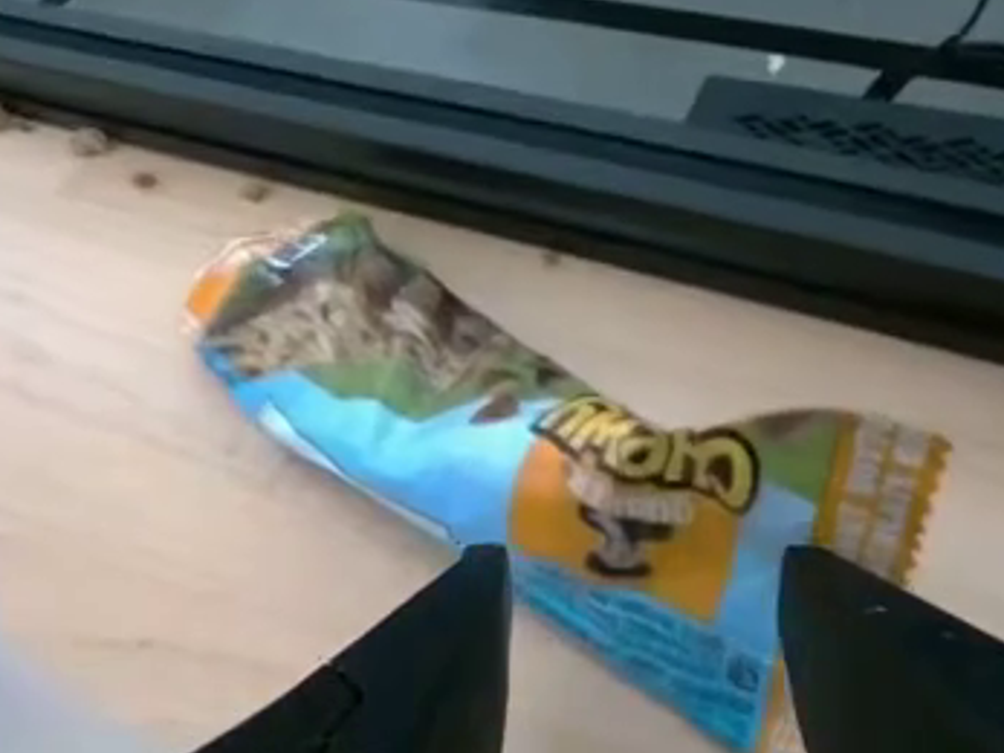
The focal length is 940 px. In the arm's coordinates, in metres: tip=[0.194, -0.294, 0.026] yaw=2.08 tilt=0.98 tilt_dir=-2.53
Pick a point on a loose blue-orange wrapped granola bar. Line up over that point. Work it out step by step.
Loose blue-orange wrapped granola bar: pixel (568, 488)
Where the gripper would land: (657, 633)
Error right in the image ≈ -0.010 m
Error up in the image ≈ 0.016 m
Image right, in the arm's axes = (cos(yaw), sin(yaw)) = (cos(2.08), sin(2.08)) = (-0.487, 0.873)
Image up, in the arm's axes = (-sin(yaw), cos(yaw)) = (-0.873, -0.487)
Move = error right · image right + error up · image up = -0.010 · (-0.487, 0.873) + 0.016 · (-0.873, -0.487) = (-0.009, -0.017) m
Target = tip + move = (0.194, -0.294) + (-0.009, -0.017) = (0.185, -0.311) m
Distance to move = √((-0.009)² + (-0.017)²) = 0.019 m
Lined up already (within 0.02 m)? 0.019 < 0.02, so yes
